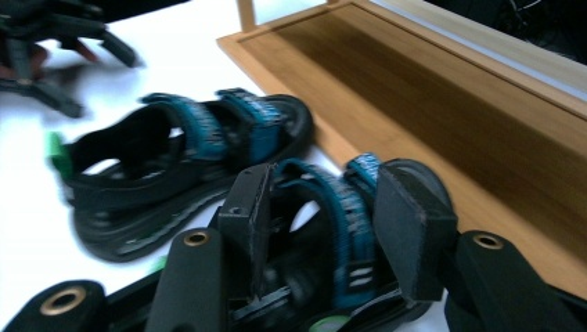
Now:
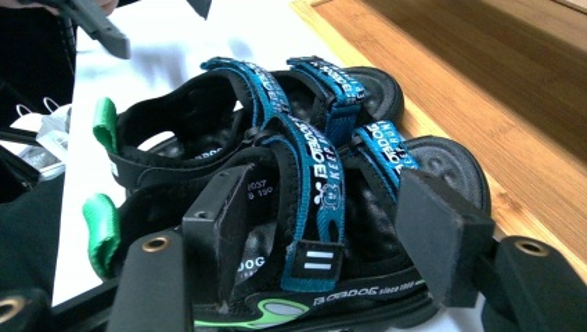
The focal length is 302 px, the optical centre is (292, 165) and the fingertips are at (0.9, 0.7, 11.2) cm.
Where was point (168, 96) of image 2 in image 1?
[113, 127]
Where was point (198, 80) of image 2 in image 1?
[138, 113]
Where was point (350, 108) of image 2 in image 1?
[271, 129]
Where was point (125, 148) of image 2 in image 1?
[78, 174]
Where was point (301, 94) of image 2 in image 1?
[230, 120]
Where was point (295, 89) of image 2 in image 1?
[226, 115]
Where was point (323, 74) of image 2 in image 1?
[244, 102]
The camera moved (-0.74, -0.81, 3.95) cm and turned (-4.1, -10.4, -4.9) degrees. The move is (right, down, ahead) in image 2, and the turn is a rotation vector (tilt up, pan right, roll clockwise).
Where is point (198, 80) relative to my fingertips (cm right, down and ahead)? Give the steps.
In image 1: (138, 113)
Lens distortion: small
Without the rotation = (138, 113) rotated by (4.1, 10.4, 4.9) degrees = (205, 85)
Parallax in x = 205 - 198 = 7 px, too small to triangulate
Depth ≈ 17.1 cm
Right of the camera = (x - centre x) * depth / focal length = (198 - 292) * 17.1 / 302 = -5.3 cm
Down from the camera = (y - centre y) * depth / focal length = (80 - 165) * 17.1 / 302 = -4.8 cm
From the fingertips = (right, down, depth) - fingertips = (-5.3, -4.8, 17.1) - (0.9, 0.7, 11.2) = (-6.2, -5.5, 5.9) cm
Between the fingers? no
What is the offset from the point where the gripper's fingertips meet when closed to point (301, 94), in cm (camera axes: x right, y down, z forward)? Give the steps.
In image 1: (230, 120)
Lens distortion: small
Without the rotation = (230, 120) rotated by (4.1, 10.4, 4.9) degrees = (290, 96)
Parallax in x = 290 - 301 = -11 px
Pixels from centre = 290 - 292 = -2 px
Depth = (focal length * move right - pixels from centre * move ahead) / parallax = (302 * (-0.74) - (-2) * 3.95) / (-11) = (-223.48 - (-7.9)) / (-11) = -215.58 / (-11) = 19.6 cm
Right of the camera = (x - centre x) * depth / focal length = (301 - 292) * 19.6 / 302 = 0.6 cm
Down from the camera = (y - centre y) * depth / focal length = (94 - 165) * 19.6 / 302 = -4.6 cm
From the fingertips = (right, down, depth) - fingertips = (0.6, -4.6, 19.6) - (0.9, 0.7, 11.2) = (-0.3, -5.3, 8.4) cm
Between the fingers? no
